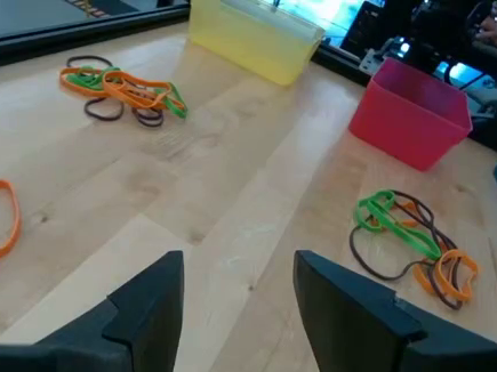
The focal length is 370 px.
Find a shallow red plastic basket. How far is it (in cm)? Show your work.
Pixel: (411, 120)
Edges: (364, 92), (460, 140)
Span in pixels = √((460 - 364)² + (140 - 92)²) = 107 px
Actual span ≈ 11.9 cm
Distance from the camera = focal length × actual span / span in pixels = 370 × 11.9 / 107 = 41.1 cm
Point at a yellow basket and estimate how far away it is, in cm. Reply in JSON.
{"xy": [259, 35], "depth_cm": 50.5}
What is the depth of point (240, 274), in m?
0.25
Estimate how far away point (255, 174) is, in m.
0.34
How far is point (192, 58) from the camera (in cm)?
49.5
